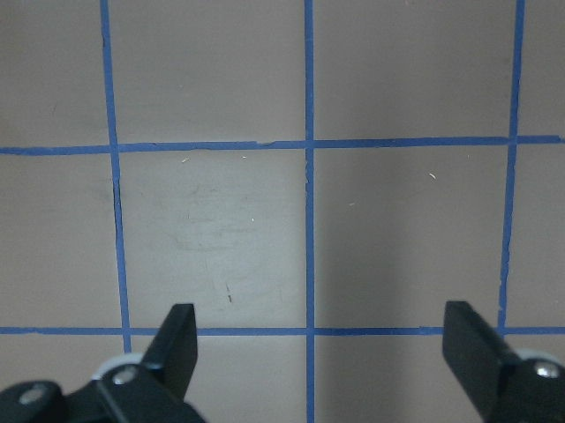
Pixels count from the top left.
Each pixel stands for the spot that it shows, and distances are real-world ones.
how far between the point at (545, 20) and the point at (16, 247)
699 mm

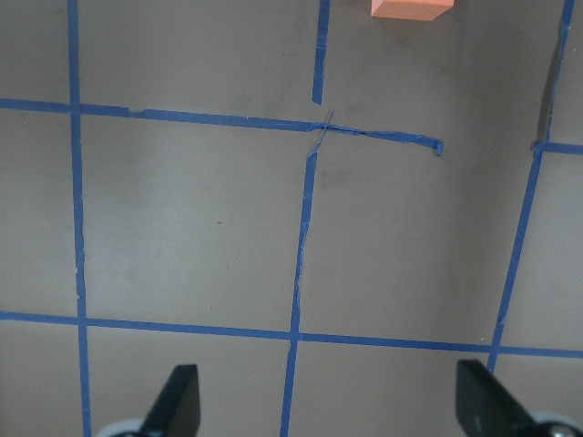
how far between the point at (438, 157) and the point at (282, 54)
193 mm

